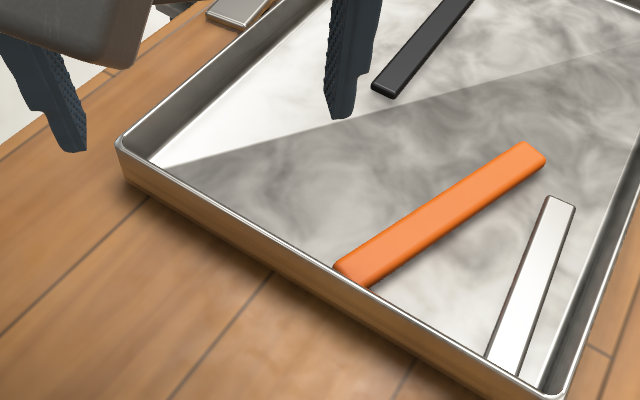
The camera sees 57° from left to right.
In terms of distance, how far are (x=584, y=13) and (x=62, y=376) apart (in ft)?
2.066

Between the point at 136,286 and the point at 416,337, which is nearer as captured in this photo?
the point at 416,337

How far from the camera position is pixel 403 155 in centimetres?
51.3

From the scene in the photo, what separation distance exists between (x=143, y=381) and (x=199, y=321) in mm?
53

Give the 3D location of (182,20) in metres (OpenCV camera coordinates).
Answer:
(-0.141, -0.185, 0.605)

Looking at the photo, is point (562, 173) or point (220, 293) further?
point (562, 173)

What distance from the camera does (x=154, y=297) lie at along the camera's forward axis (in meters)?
0.421

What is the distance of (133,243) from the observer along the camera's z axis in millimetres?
446

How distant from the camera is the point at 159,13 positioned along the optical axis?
6.416 feet

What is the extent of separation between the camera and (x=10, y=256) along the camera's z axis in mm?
431

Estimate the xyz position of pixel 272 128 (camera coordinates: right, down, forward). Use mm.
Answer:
(-42, -63, 519)

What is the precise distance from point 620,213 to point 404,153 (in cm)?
17.8

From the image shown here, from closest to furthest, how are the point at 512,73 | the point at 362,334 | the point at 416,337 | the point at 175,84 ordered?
the point at 416,337, the point at 362,334, the point at 175,84, the point at 512,73

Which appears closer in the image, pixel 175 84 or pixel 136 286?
pixel 136 286

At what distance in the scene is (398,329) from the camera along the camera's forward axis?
1.284 ft

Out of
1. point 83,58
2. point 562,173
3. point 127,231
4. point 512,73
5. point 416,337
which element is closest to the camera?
point 83,58

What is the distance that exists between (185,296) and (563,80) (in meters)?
0.423

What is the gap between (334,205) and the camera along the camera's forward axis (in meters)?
0.475

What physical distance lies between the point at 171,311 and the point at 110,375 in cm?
5.7

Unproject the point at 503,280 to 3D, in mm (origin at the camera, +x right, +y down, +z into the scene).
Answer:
(139, 61, 446)

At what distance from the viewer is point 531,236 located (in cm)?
46.3

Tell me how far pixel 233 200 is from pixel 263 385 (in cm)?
15.0

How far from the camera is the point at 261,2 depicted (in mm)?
617
